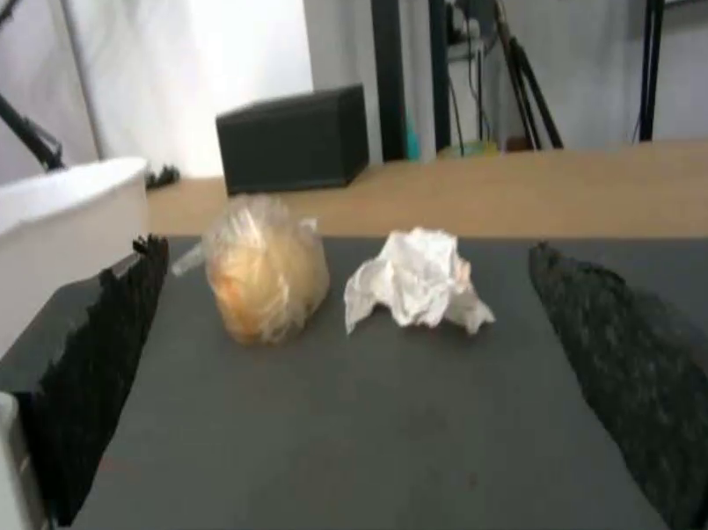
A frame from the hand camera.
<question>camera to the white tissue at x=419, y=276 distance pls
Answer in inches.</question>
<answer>11.6 inches</answer>
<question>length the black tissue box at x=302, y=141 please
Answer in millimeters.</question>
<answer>222 millimeters</answer>
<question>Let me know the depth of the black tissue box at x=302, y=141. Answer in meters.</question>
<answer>0.604 meters</answer>
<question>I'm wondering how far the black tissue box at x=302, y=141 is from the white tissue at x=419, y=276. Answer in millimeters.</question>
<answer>348 millimeters</answer>
